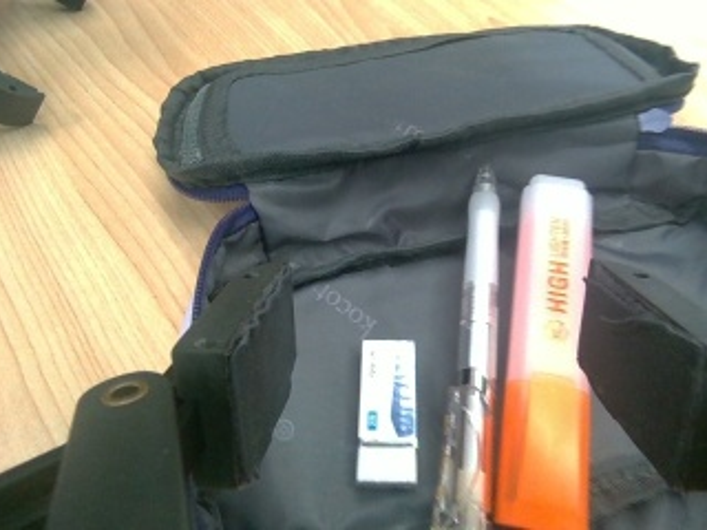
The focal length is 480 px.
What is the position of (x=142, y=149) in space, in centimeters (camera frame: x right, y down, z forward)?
(-9.6, -5.3, 23.0)

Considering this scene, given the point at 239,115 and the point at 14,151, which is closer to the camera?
the point at 239,115

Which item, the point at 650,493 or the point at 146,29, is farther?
the point at 146,29

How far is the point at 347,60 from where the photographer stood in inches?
9.16

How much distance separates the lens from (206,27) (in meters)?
0.278

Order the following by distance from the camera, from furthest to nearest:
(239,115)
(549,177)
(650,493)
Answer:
(239,115), (549,177), (650,493)

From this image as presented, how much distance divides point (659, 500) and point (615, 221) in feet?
0.341

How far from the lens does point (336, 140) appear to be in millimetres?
179

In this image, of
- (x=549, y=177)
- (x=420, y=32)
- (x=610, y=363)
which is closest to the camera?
(x=610, y=363)

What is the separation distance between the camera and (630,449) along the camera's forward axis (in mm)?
138

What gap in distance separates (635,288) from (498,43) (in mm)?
184

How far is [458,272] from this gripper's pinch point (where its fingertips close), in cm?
7.1

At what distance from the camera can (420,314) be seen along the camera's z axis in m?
0.171

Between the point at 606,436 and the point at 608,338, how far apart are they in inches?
3.03

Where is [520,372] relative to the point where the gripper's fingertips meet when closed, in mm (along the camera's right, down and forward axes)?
(31, 26, 28)

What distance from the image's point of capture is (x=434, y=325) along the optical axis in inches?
6.61

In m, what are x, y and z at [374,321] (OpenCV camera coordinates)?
(0.008, 0.020, 0.170)

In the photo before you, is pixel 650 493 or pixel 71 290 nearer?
pixel 650 493

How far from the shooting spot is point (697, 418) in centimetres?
6.5

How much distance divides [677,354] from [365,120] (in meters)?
0.147

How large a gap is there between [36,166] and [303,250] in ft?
0.447

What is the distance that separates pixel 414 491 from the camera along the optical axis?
5.47 inches

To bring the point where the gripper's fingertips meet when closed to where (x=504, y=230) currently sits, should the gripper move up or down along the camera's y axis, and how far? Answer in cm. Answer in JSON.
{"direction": "up", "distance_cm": 2.0}

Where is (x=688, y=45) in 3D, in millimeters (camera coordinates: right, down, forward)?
(191, -125, 255)

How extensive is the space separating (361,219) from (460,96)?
0.066 meters

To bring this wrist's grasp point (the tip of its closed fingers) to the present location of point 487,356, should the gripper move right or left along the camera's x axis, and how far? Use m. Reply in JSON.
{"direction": "right", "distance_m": 0.022}

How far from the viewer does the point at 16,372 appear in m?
0.176
